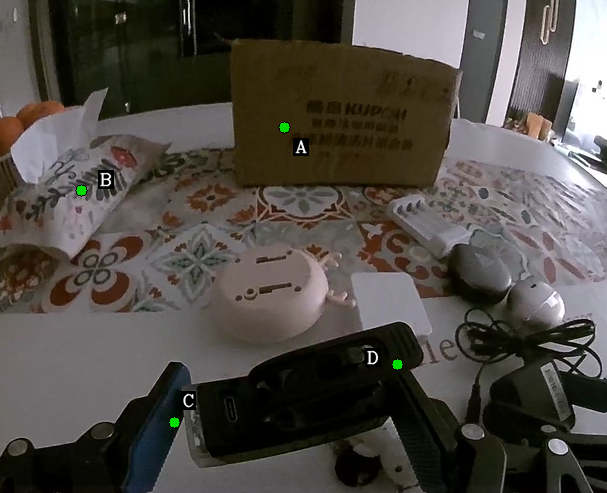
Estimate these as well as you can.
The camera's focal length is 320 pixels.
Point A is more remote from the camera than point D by 8in.
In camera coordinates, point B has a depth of 9in.
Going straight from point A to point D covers 10in.
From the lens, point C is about 3in away.
